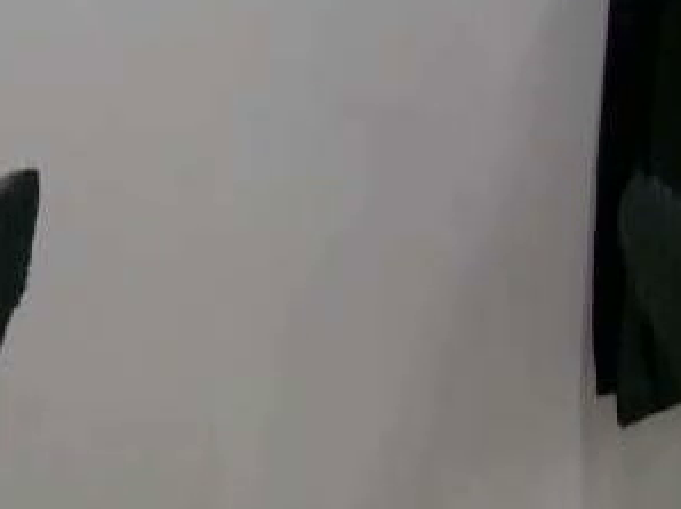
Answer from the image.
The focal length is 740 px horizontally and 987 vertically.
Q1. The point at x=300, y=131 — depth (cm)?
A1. 45.2 cm

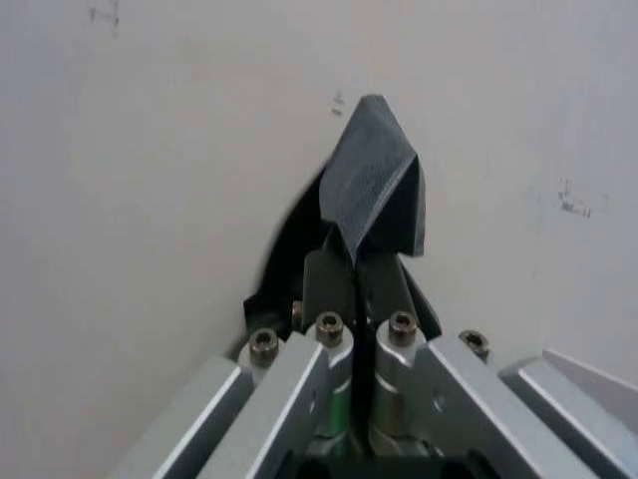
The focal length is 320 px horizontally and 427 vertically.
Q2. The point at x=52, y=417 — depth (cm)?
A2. 33.7 cm

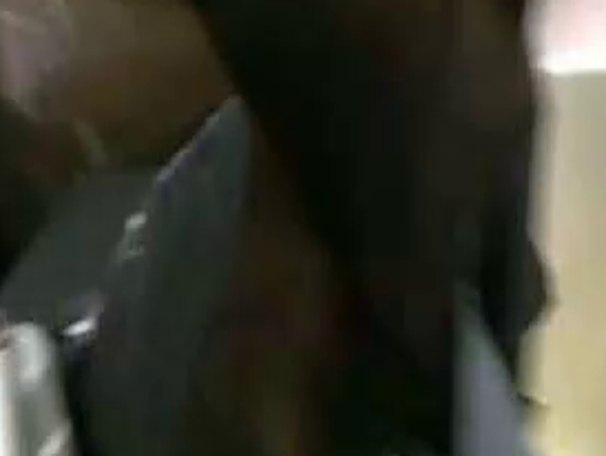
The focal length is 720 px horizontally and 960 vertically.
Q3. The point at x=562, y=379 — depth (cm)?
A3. 47.9 cm

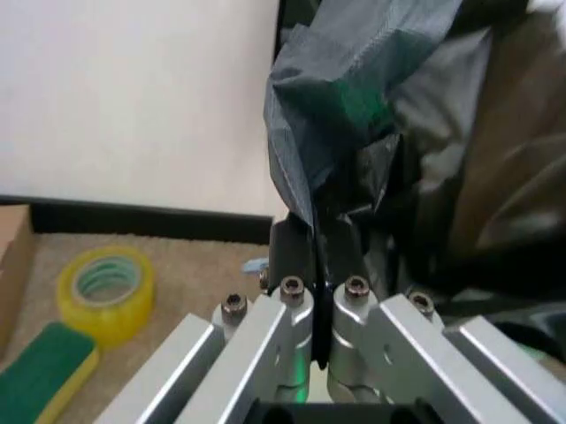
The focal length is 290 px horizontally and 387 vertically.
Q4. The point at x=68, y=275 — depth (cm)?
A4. 39.3 cm

